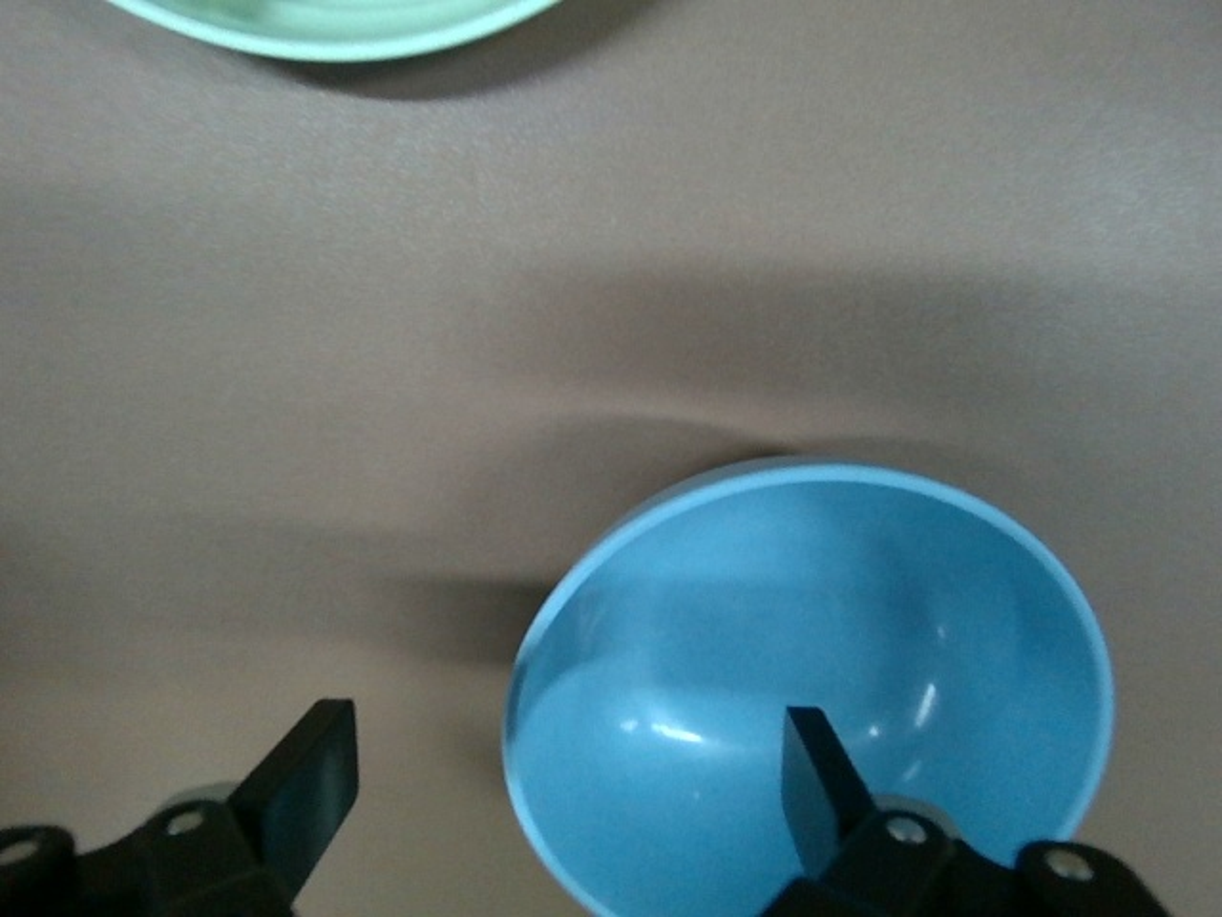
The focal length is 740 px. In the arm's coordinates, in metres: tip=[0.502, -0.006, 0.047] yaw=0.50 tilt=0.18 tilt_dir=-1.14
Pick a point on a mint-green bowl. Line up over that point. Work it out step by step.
Mint-green bowl: pixel (294, 29)
Where the gripper would land: (580, 657)
Error right in the picture ≈ -0.054 m
Error up in the picture ≈ 0.153 m
Picture right, in the arm's axes = (cos(yaw), sin(yaw)) = (cos(0.50), sin(0.50)) = (0.878, 0.479)
Picture up, in the arm's axes = (-sin(yaw), cos(yaw)) = (-0.479, 0.878)
Move = error right · picture right + error up · picture up = -0.054 · (0.878, 0.479) + 0.153 · (-0.479, 0.878) = (-0.121, 0.108) m
Goal = tip + move = (0.502, -0.006) + (-0.121, 0.108) = (0.381, 0.102) m
Length of the move = √((-0.121)² + 0.108²) = 0.162 m
Lined up to begin with (within 0.02 m)? 0.162 ≥ 0.02, so no
